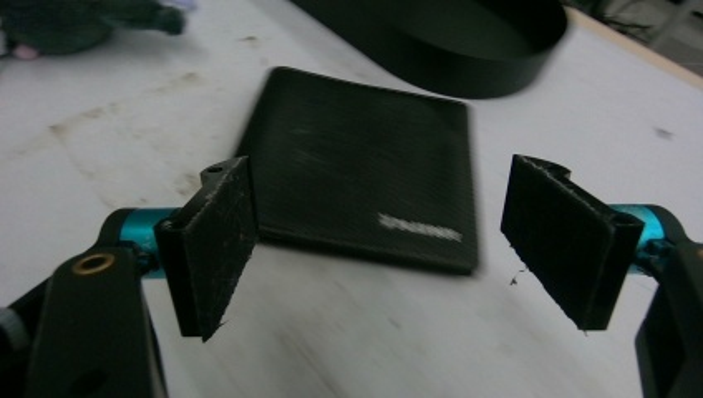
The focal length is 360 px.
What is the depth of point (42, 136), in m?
0.167
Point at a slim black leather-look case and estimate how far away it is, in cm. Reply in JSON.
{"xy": [357, 150], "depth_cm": 16.9}
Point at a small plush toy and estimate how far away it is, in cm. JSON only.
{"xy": [50, 27], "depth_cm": 17.7}
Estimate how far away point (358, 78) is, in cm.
22.3
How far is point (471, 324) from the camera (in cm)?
14.4
